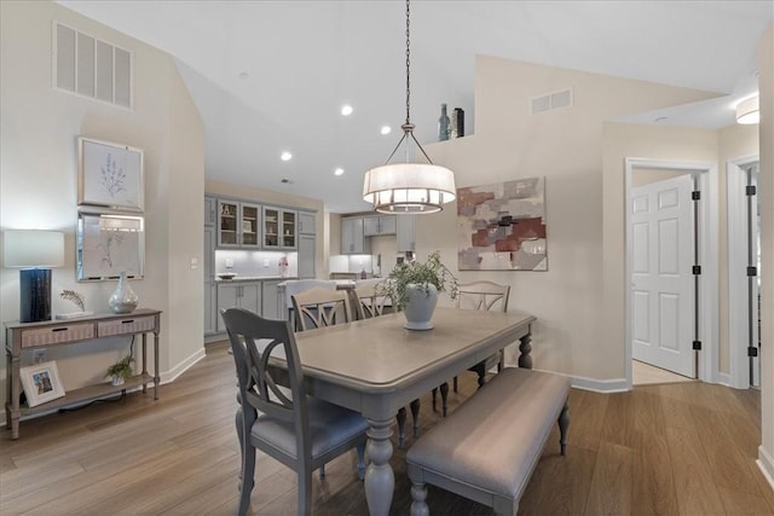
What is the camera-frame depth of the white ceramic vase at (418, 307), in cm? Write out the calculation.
Edges: (420, 283), (420, 330)
Actual span across the line of sight ≈ 28.0 cm
Apparent span = 330 - 283 = 47 px
Focal length ≈ 370 px
Distance from the camera = focal length · actual span / apparent span = 370 · 28.0 / 47 = 220.4 cm
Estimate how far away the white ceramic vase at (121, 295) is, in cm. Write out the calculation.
Edges: (123, 272), (123, 313)
Actual span across the line of sight ≈ 34.2 cm
Apparent span = 313 - 272 = 41 px
Distance from the camera = focal length · actual span / apparent span = 370 · 34.2 / 41 = 308.6 cm
